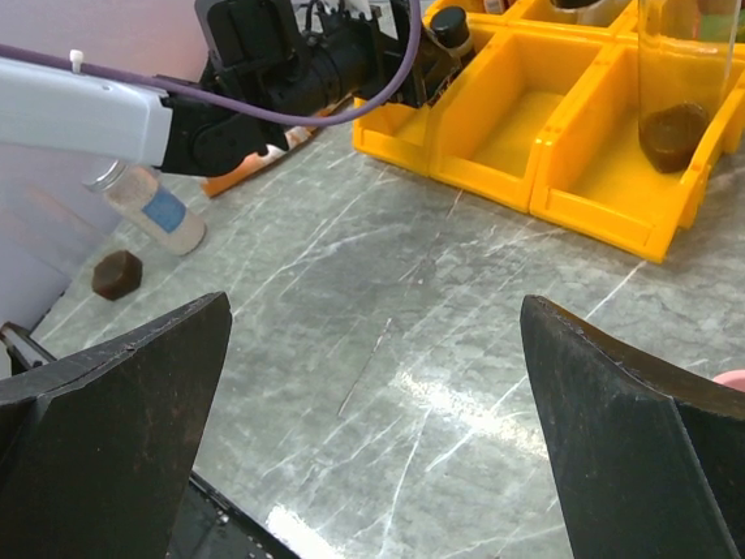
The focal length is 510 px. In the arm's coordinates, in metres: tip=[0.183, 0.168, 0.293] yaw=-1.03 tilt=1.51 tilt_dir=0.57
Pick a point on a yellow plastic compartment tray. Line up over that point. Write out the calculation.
Yellow plastic compartment tray: at (558, 112)
Spot straight below the gripper: (542, 489)
Offset right in the image: about 0.074 m
Offset up in the image: about 0.290 m
Image right, in the arm's axes = (cos(yaw), sin(yaw)) = (cos(-1.03), sin(-1.03)) = (0.515, -0.857)
Image up, in the arm's axes = (-sin(yaw), cos(yaw)) = (0.857, 0.515)
Move = offset right * image right + offset up * image up = 0.074 * (0.515, -0.857) + 0.290 * (0.857, 0.515) = (0.287, 0.086) m
New position = tip + move = (0.183, 0.168) + (0.287, 0.086) = (0.470, 0.254) m
Distance to move = sqrt(0.287^2 + 0.086^2) = 0.300 m
Lined up already (within 0.02 m)? 0.300 >= 0.02, so no
